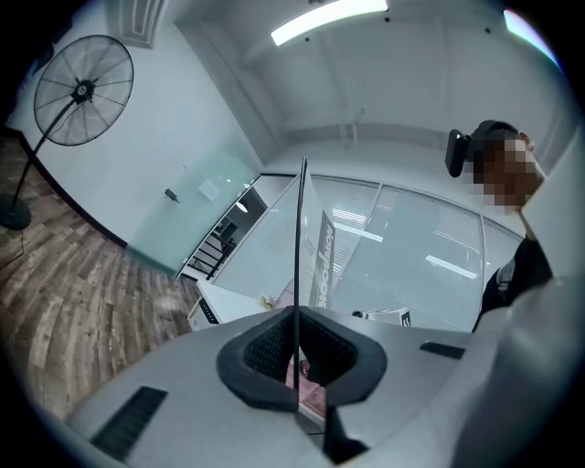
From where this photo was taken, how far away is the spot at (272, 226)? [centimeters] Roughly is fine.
150cm
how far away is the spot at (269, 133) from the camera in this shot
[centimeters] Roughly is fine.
230cm
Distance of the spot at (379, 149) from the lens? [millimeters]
1548mm
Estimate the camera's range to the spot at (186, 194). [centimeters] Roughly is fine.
159cm
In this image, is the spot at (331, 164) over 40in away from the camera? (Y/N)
Y
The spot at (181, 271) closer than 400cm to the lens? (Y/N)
Y
